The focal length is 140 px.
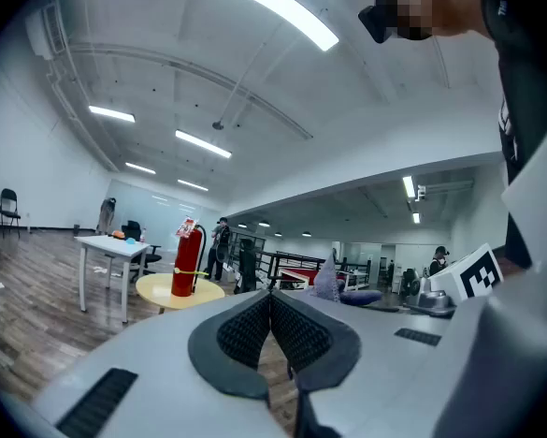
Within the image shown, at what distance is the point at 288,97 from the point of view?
2.001m

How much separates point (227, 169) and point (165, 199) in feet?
10.380

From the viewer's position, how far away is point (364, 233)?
6240 mm

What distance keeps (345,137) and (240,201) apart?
4.042 meters

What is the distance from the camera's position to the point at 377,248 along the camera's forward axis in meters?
6.392

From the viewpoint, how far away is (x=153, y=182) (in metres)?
5.098

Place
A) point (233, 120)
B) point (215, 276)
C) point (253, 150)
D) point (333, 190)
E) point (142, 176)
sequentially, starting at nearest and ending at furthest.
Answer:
point (333, 190)
point (233, 120)
point (215, 276)
point (253, 150)
point (142, 176)

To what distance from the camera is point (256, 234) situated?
6.368 meters

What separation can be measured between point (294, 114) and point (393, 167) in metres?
1.946

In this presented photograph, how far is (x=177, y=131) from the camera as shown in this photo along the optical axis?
218.0 centimetres

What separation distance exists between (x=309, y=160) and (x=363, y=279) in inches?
245.99

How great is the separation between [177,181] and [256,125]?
4.925 metres

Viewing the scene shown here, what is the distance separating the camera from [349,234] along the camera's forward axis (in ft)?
21.059

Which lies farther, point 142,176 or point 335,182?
point 142,176

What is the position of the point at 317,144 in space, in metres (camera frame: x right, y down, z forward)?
(0.878, -1.484, 2.572)

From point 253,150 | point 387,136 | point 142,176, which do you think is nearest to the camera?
point 387,136

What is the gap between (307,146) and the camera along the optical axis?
2810 millimetres

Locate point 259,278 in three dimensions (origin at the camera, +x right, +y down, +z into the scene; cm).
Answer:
(-21.3, 91.5, 206.1)

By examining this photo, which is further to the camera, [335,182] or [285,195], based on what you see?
[285,195]

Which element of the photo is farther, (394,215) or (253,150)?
(394,215)

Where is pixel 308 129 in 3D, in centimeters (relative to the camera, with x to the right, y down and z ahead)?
(71.6, -183.9, 259.3)

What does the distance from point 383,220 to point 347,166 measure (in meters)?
5.806

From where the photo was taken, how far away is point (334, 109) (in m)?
2.086
